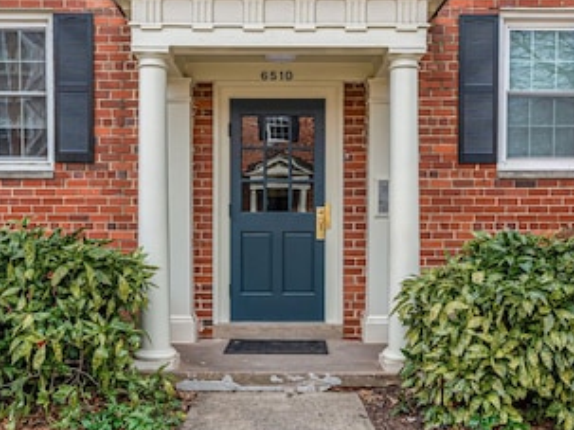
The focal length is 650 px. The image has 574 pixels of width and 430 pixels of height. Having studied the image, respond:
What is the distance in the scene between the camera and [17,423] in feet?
14.3

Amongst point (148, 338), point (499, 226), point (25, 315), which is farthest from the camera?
point (499, 226)

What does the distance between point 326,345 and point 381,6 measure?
318cm

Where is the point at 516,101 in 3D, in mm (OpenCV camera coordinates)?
(2309, -1137, 6696)

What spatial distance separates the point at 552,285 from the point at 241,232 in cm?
339

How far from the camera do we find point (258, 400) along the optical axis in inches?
199

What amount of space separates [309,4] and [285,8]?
0.20 meters

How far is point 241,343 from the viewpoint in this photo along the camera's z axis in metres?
6.53

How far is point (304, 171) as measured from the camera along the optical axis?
6.95 metres

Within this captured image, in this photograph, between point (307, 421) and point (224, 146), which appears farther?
point (224, 146)

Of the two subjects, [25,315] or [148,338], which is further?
[148,338]

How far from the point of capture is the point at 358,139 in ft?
22.5

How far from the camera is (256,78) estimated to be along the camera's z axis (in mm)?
6835

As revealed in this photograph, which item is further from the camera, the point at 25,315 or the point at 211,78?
the point at 211,78

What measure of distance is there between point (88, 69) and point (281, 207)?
7.77 feet

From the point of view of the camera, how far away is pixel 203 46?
5.34 metres

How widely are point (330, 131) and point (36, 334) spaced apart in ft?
12.3

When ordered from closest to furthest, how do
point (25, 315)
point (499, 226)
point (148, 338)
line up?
point (25, 315) → point (148, 338) → point (499, 226)

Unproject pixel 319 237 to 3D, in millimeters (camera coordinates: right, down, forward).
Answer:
(337, 246, 6887)

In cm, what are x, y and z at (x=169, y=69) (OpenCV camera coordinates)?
(-110, -136, 619)

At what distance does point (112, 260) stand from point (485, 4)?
436 cm

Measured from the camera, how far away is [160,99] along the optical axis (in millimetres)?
5434

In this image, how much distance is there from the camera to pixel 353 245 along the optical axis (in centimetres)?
688
